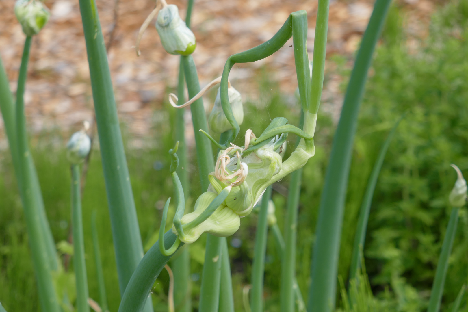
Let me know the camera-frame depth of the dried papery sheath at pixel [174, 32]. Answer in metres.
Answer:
0.301 m
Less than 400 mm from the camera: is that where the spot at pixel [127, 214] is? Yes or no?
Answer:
Yes
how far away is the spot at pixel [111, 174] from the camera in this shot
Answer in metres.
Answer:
0.312 m
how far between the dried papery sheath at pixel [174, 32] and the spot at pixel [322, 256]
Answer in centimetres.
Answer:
21.1 cm
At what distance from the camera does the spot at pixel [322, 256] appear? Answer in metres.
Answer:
0.427 m
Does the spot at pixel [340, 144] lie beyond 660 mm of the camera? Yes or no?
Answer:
No
